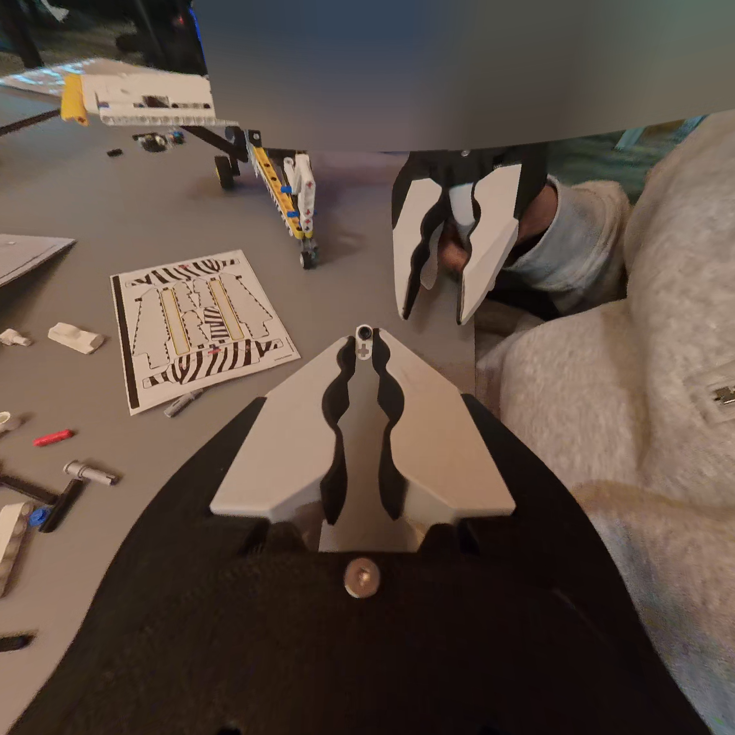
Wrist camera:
Judging from the image, how far is the point at 95,384 from the point at 671,136, in inches? Use a full sentence. Answer: From the point at 95,384 to the point at 671,136 it is 186.8 in.
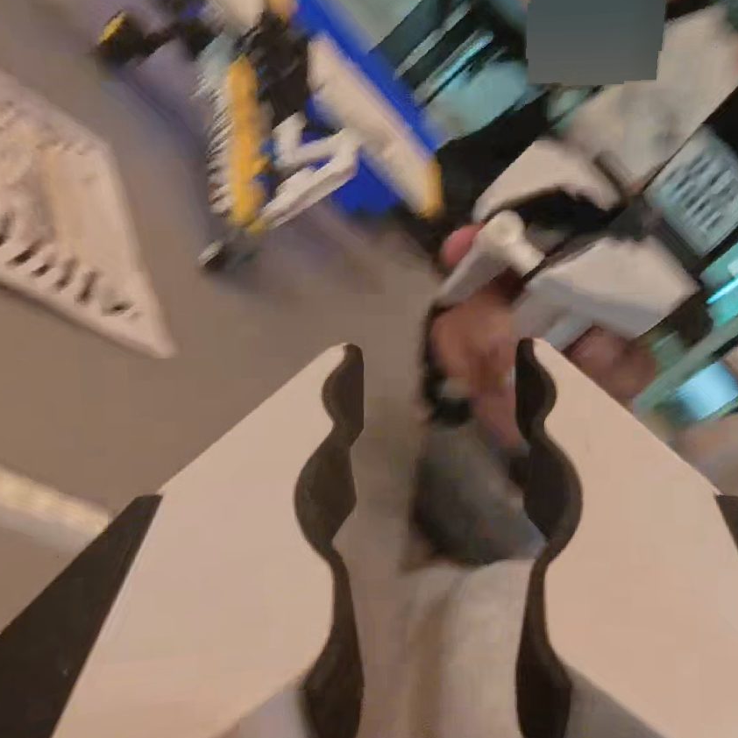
Judging from the image, how far is the point at 511,180 from the point at 382,268, in inches? Use a full sentence. Answer: From the point at 511,180 to the point at 382,268 it is 18.5 in.
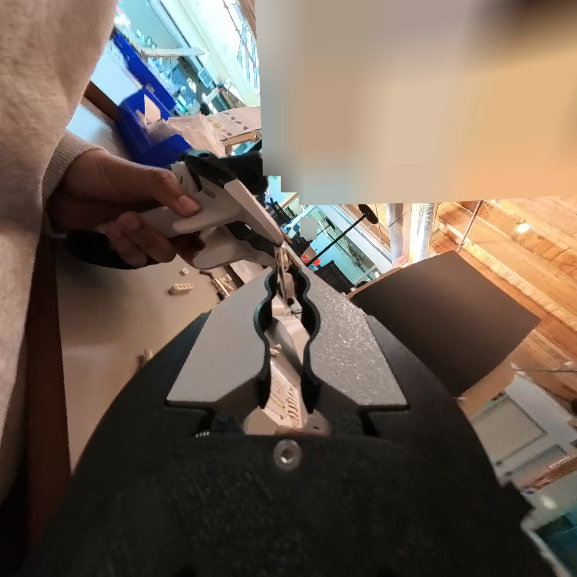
Judging from the image, how far is the point at 126,335 from the point at 479,365, in inches? Use a full sentence. Answer: From the point at 126,335 to the point at 479,365 it is 24.7 in.
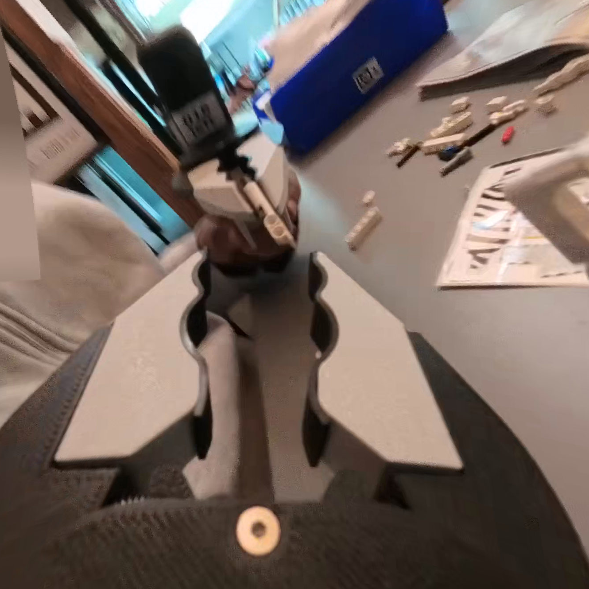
Judging from the image, how far is the point at 288,563 from the point at 387,190, in inches? Use a full sentence. Answer: From the point at 288,563 to the point at 387,190 it is 12.3 in.
